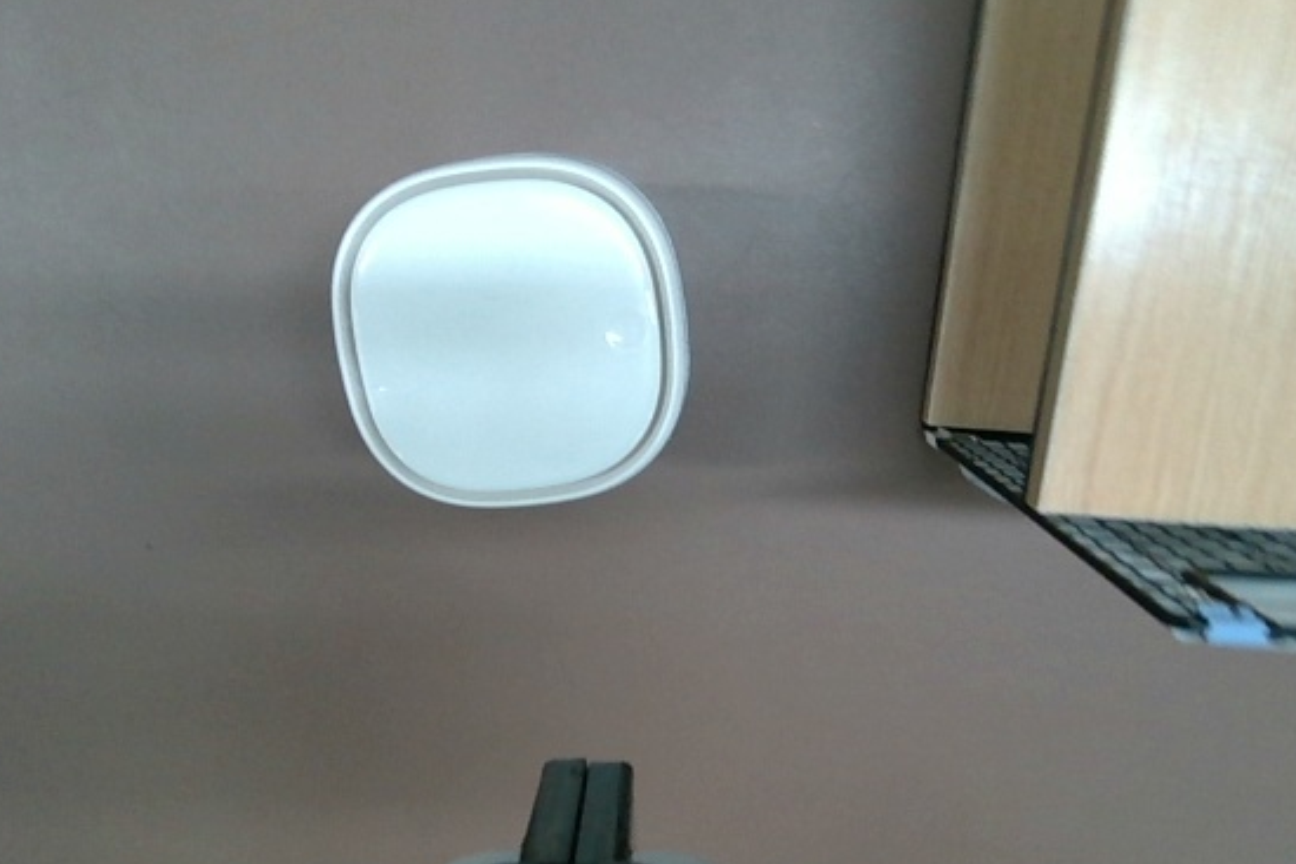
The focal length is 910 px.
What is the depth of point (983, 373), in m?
0.458
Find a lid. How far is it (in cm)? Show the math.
Location: (507, 328)
Endpoints: (489, 159), (533, 505)
Span in pixels = √((533 - 489)² + (505 - 159)²) = 349 px
Physical span ≈ 13.1 cm
Distance = focal length × physical span / span in pixels = 910 × 13.1 / 349 = 34.2 cm
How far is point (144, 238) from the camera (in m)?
0.464
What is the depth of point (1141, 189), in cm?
29.4
